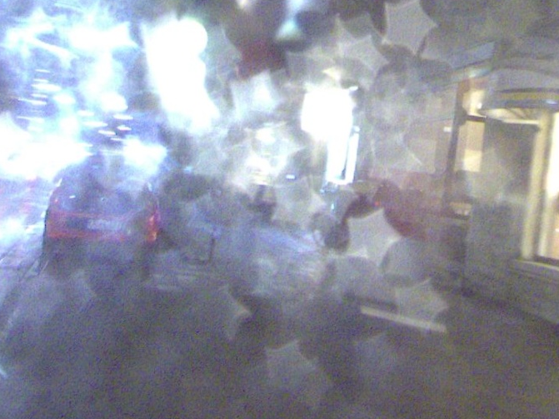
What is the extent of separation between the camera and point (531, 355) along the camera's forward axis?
759 cm

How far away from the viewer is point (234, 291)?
9.51 meters

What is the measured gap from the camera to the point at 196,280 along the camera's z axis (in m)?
10.0

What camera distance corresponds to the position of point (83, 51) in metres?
31.0

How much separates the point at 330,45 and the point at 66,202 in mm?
9448

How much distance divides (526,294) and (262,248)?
18.5 feet

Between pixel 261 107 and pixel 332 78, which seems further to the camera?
pixel 332 78

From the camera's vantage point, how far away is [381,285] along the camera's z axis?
11.3 meters

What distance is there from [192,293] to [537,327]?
3804 mm

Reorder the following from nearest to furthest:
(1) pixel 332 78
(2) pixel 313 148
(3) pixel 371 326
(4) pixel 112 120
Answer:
1. (3) pixel 371 326
2. (1) pixel 332 78
3. (2) pixel 313 148
4. (4) pixel 112 120

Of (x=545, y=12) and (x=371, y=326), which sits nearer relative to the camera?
(x=371, y=326)

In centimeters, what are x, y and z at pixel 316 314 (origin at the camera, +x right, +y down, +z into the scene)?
(39, 104, 857)

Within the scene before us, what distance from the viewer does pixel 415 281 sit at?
12.2 meters

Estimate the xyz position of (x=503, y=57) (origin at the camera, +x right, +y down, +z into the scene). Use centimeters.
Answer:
(50, -33, 182)

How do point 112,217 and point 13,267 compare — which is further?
point 112,217

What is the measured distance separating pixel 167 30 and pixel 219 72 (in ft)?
18.6

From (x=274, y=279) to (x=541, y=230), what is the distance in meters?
3.51

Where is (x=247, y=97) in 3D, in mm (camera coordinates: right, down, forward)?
(-482, -1592, 12111)

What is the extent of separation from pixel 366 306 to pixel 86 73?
24250 mm

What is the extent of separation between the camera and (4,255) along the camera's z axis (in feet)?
37.1

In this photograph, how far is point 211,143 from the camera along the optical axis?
12.3 m

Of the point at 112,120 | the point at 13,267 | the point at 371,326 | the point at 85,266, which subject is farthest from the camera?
the point at 112,120

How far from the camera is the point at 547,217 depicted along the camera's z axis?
34.9 ft
